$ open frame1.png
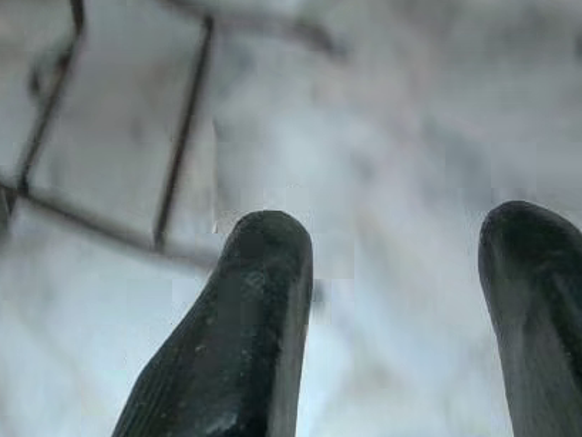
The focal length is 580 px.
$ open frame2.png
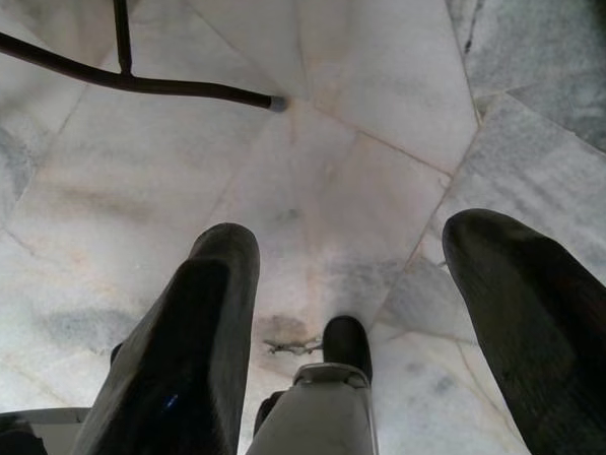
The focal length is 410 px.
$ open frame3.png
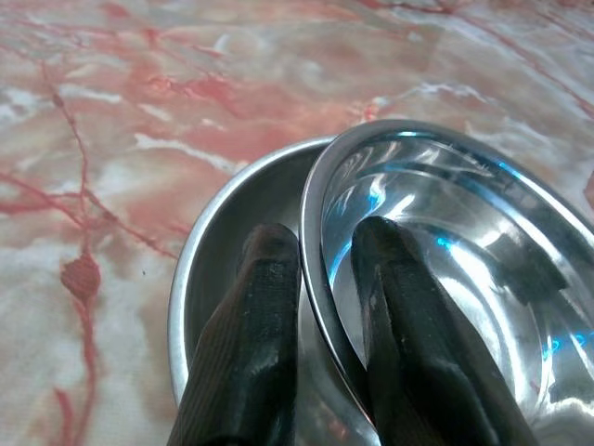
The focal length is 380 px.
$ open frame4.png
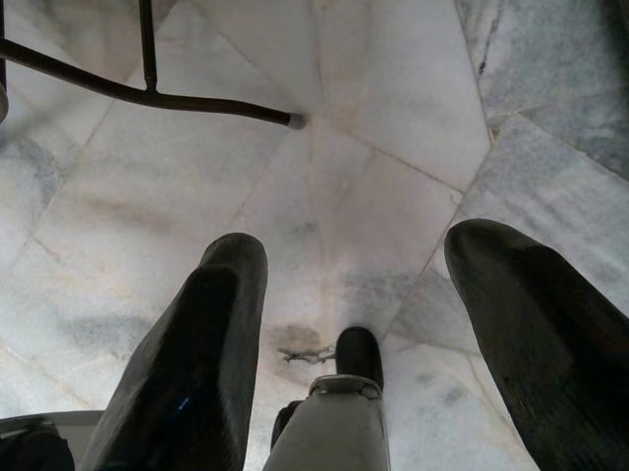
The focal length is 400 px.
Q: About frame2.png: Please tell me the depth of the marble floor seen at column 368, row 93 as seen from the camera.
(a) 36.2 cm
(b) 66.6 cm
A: b
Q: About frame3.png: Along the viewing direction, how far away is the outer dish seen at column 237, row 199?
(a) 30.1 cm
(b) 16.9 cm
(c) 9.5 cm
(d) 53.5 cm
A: b
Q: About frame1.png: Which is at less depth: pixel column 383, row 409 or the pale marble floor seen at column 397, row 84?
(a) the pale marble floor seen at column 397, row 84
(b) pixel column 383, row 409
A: b
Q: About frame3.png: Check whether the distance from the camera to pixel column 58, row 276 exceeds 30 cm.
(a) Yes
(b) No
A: b
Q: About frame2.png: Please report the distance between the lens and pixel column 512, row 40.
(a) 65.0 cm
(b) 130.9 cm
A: a
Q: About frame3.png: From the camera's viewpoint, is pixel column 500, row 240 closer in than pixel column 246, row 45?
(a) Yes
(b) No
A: a
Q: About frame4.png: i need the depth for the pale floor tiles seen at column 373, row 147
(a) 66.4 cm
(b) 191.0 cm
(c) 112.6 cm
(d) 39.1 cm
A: a
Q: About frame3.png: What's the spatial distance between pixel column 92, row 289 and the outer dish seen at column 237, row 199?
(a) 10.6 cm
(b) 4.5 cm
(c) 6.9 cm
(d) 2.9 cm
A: c
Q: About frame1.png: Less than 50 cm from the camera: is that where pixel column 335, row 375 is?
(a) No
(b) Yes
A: a
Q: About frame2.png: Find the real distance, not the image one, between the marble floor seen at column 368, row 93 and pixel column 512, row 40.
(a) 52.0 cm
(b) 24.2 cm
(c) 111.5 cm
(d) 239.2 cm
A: b
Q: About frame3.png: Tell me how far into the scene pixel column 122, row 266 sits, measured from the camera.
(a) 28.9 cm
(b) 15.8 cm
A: b
